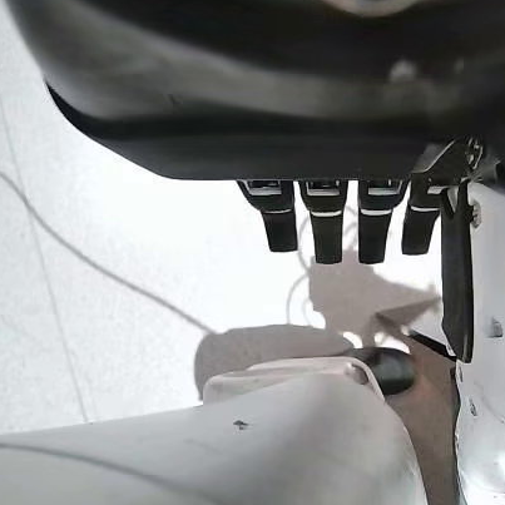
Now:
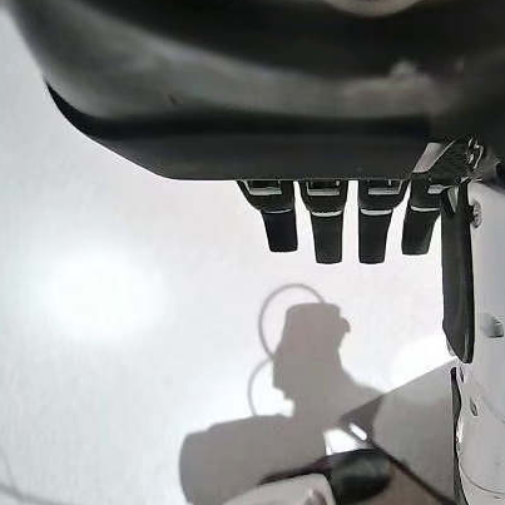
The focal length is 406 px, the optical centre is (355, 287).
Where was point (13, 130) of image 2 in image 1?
out of view
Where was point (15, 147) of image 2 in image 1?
out of view
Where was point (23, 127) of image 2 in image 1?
out of view
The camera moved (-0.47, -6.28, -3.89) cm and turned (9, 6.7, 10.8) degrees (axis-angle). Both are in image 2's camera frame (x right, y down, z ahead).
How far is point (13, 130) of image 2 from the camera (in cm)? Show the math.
Match in image 1: out of view, so can't triangulate
Estimated depth ≈ 60.8 cm
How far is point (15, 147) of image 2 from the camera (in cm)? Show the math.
Match in image 1: out of view, so can't triangulate
Estimated depth ≈ 60.2 cm
